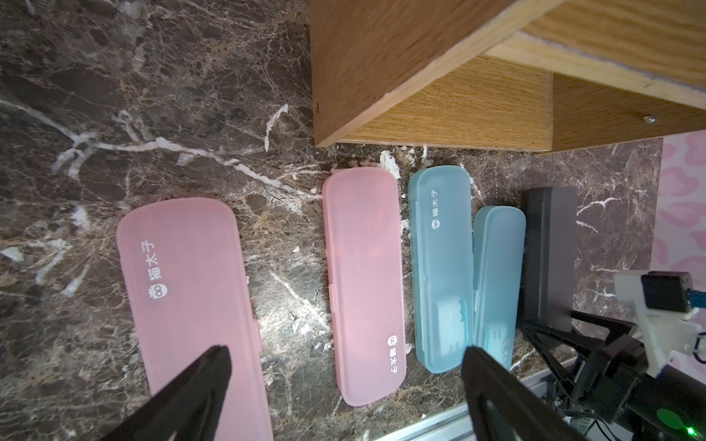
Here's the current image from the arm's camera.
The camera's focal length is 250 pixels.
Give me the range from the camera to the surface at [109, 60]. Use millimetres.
168

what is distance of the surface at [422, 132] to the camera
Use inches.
9.6

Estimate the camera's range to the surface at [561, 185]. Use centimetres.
37.0

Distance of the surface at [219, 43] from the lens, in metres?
0.192

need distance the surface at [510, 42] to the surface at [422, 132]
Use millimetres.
174

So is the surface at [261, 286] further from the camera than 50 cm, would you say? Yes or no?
no

